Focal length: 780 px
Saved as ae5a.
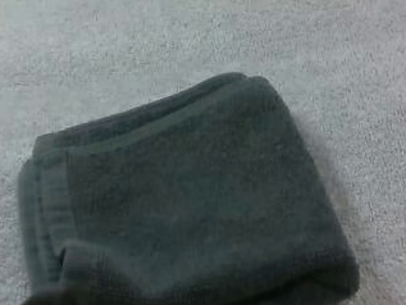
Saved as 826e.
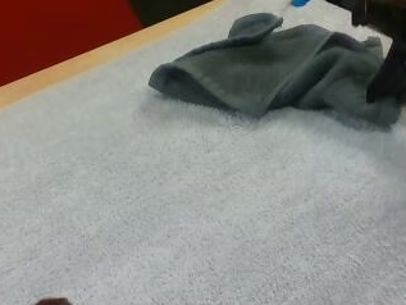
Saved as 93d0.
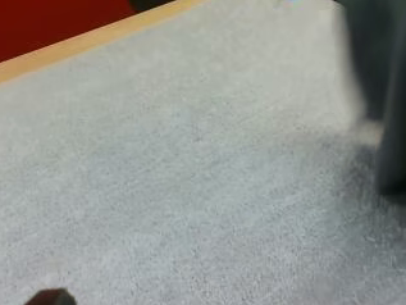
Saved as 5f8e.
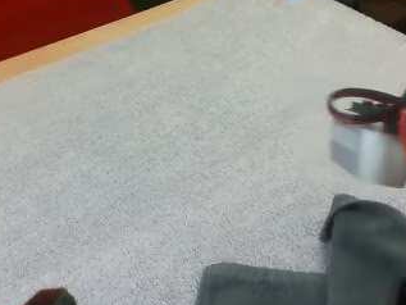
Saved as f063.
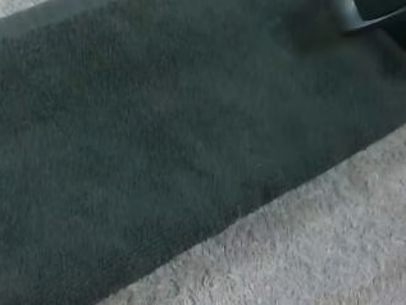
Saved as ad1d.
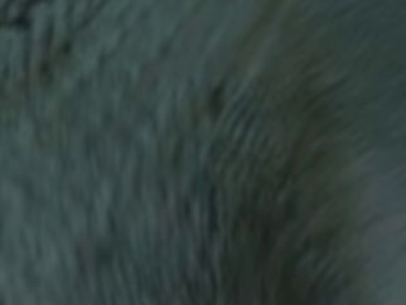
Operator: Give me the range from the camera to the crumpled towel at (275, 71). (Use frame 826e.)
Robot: approximately 29.5 in
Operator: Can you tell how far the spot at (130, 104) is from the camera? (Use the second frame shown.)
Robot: approximately 29.8 in
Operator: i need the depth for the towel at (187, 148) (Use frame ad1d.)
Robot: approximately 4.5 in
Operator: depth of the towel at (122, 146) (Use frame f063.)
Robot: approximately 15.0 in
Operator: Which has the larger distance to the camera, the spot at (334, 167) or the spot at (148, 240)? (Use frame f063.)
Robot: the spot at (334, 167)
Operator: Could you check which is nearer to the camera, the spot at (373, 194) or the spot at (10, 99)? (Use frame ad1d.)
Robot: the spot at (10, 99)
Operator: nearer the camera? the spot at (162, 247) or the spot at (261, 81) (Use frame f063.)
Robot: the spot at (162, 247)
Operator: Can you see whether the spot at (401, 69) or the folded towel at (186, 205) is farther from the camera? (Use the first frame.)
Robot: the spot at (401, 69)
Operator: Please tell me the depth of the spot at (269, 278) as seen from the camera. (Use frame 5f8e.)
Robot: approximately 22.0 in
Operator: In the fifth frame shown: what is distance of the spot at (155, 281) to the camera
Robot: approximately 14.2 in
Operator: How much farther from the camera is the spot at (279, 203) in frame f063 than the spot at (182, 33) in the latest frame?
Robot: 11.6 in
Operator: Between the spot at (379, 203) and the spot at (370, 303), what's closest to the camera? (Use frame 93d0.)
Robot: the spot at (370, 303)
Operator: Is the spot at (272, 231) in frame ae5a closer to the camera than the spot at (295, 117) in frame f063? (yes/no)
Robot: yes
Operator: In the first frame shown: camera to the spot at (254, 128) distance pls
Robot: approximately 16.3 in
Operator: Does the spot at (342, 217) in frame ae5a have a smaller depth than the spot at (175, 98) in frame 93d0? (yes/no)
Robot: yes
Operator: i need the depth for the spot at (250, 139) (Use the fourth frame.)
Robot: approximately 27.3 in
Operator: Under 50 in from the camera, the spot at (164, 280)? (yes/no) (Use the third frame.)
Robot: yes
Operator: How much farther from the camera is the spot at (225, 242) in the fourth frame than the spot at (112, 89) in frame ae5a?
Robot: 3.8 in
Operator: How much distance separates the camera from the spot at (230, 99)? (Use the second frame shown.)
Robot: approximately 28.7 in
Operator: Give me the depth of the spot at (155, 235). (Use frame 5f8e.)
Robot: approximately 23.4 in
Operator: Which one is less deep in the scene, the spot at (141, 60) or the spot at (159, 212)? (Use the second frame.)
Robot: the spot at (159, 212)
